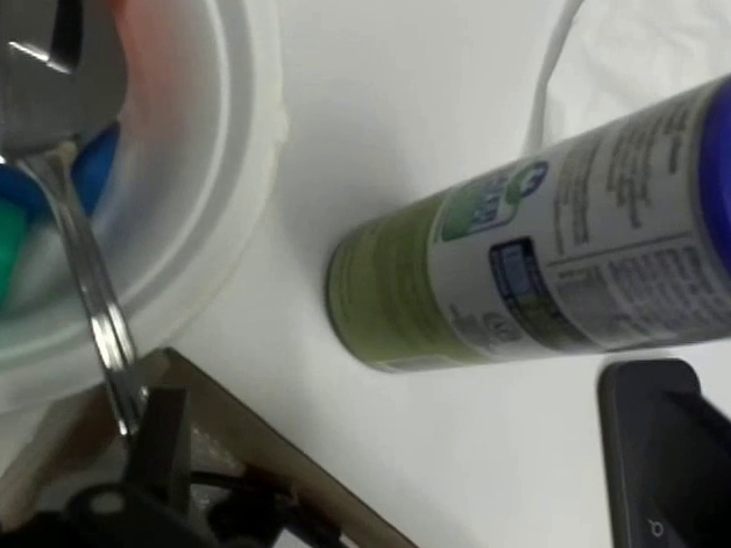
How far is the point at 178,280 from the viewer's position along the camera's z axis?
181 millimetres

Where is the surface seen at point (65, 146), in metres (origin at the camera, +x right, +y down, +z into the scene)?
(-0.063, -0.027, 0.174)

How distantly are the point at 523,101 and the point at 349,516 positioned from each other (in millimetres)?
174

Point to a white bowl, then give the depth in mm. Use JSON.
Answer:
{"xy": [229, 134], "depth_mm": 197}

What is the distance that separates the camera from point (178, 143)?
0.20 meters

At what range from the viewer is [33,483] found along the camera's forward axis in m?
0.20

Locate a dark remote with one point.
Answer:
(637, 458)

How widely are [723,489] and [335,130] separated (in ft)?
0.56

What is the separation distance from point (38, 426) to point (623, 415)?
0.669ft

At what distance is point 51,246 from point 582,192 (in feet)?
0.39

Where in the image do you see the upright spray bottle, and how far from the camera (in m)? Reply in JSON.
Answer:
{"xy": [573, 226], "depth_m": 0.179}

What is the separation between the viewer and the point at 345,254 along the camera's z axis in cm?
25.7

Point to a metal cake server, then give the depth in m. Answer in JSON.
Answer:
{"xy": [90, 284], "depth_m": 0.166}

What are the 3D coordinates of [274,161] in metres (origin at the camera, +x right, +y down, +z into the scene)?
(-0.021, -0.026, 0.195)

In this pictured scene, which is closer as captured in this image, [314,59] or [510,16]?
[314,59]

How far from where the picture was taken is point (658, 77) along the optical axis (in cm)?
35.4

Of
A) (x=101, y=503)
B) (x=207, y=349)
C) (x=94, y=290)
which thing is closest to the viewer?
(x=101, y=503)

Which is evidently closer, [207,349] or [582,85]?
[207,349]

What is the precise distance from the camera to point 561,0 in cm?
34.1

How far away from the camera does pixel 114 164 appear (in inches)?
8.41

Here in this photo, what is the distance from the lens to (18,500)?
0.19 metres
